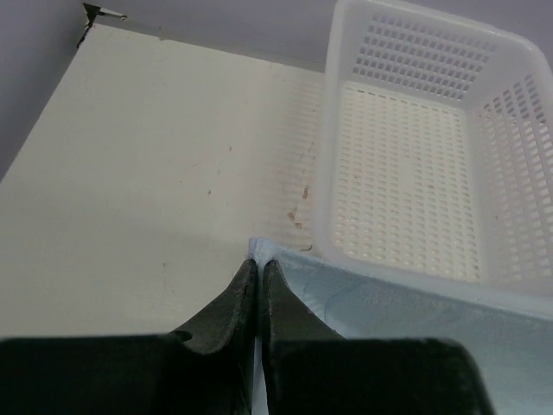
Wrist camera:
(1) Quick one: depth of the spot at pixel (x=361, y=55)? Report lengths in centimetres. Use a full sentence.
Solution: Seen from the camera, the spot at pixel (x=361, y=55) lies at a depth of 44.3 cm.
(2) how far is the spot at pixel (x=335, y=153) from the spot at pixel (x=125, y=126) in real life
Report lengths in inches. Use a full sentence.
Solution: A straight line from the spot at pixel (x=125, y=126) to the spot at pixel (x=335, y=153) would be 9.7 in long.
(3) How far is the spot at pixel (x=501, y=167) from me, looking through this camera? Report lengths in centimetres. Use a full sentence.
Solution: The spot at pixel (x=501, y=167) sits 40.1 cm from the camera.
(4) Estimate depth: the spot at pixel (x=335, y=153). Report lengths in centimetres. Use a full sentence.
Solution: From the viewpoint of this photo, the spot at pixel (x=335, y=153) is 41.2 cm away.
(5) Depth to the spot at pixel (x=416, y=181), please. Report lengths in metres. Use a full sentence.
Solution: The camera sees the spot at pixel (x=416, y=181) at a depth of 0.412 m.
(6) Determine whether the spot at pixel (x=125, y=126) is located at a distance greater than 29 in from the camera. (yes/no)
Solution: no
